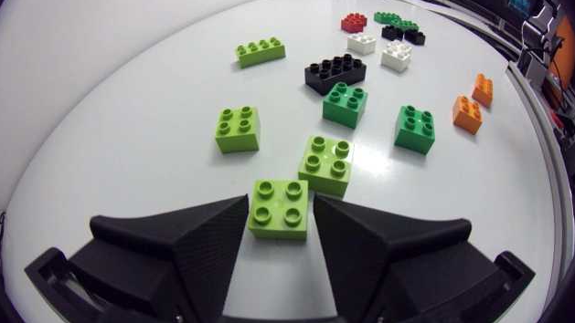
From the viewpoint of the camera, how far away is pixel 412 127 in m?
0.137

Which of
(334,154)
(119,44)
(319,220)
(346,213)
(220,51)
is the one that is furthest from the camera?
(119,44)

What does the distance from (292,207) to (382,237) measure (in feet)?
0.211

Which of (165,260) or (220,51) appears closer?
(165,260)

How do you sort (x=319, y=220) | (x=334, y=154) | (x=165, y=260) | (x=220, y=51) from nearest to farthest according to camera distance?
(x=165, y=260) < (x=319, y=220) < (x=334, y=154) < (x=220, y=51)

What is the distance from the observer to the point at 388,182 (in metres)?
0.135

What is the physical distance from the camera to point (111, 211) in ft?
0.434

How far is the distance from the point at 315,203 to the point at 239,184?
0.062 metres

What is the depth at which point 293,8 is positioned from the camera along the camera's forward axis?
0.459 m

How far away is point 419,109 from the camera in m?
0.178

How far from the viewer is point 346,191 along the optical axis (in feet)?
0.444

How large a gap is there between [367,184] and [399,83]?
14.9 cm

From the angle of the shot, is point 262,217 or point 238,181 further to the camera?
point 238,181

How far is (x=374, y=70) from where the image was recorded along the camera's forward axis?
0.224m

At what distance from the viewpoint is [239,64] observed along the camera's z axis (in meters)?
0.245

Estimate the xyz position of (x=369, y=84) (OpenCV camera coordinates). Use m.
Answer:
(0.092, -0.084, 0.206)

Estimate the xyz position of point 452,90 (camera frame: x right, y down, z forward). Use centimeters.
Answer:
(21.8, -8.6, 19.7)

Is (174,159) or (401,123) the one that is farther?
(174,159)

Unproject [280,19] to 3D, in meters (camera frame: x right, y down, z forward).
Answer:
(-0.014, -0.317, 0.388)

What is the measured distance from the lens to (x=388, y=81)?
0.209m

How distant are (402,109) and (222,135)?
0.148m

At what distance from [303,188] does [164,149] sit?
139mm

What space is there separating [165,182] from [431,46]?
1.539 ft
